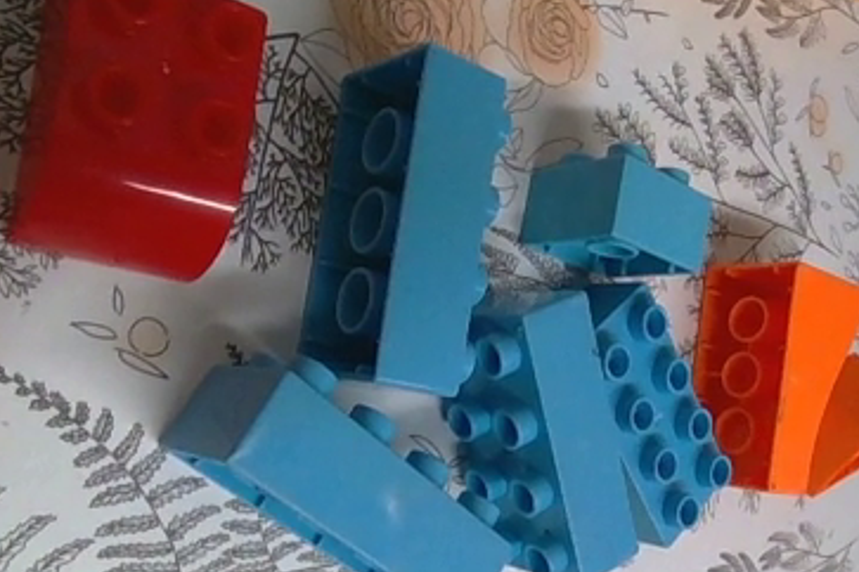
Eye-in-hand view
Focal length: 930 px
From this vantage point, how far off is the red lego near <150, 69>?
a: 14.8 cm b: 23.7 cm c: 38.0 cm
a: 14.8 cm
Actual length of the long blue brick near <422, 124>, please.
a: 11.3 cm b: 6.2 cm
b: 6.2 cm
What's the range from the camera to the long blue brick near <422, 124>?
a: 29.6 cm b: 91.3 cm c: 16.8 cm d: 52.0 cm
c: 16.8 cm
